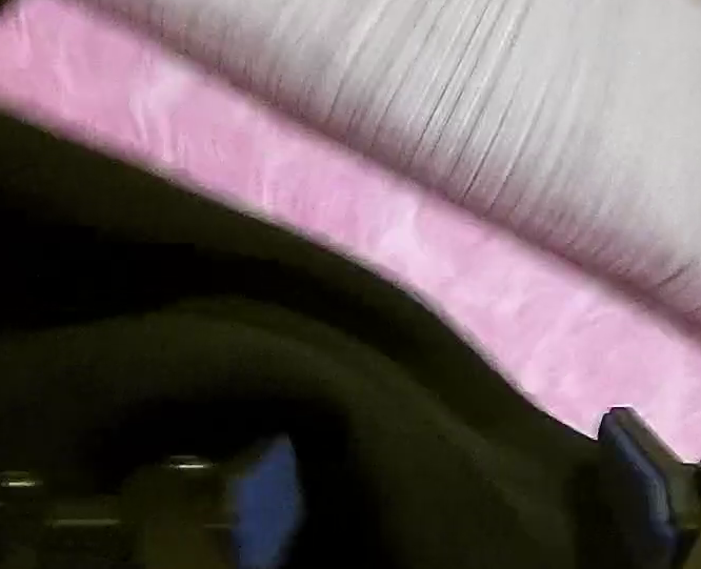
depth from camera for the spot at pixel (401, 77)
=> approx. 28.2 in
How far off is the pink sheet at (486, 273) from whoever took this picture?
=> approx. 28.8 in
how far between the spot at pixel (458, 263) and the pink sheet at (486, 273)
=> approx. 1.2 in
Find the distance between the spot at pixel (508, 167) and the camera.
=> approx. 28.6 in
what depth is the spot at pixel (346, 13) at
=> approx. 28.2 in
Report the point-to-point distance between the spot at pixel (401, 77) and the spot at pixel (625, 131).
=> approx. 8.9 in
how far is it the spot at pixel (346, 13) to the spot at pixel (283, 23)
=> approx. 2.4 in
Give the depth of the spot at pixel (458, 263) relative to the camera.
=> approx. 28.6 in
